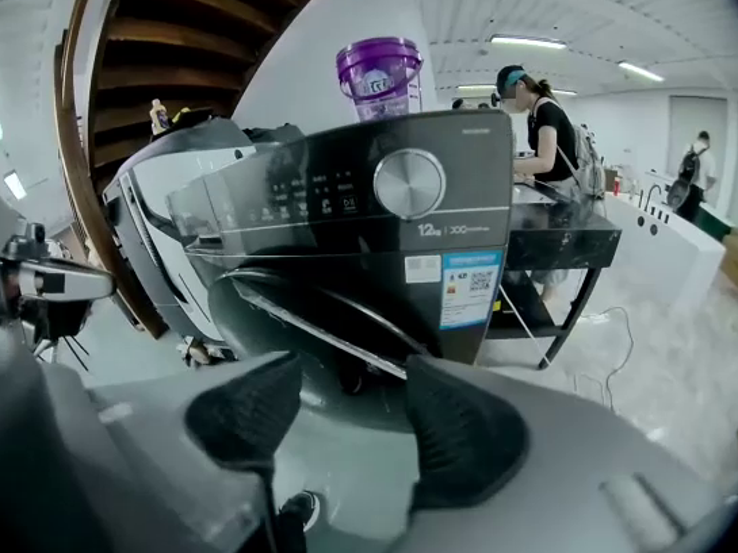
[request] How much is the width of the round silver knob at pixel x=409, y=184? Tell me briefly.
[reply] Looks like 6.6 cm.
